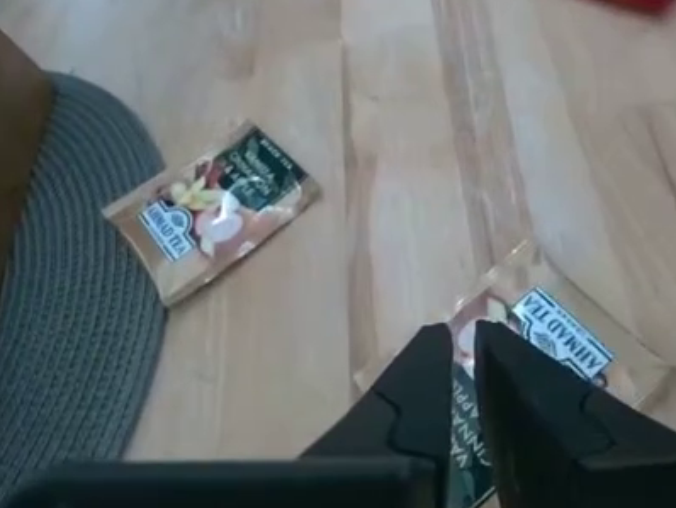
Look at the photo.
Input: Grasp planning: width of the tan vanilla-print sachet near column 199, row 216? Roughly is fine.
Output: 7 cm
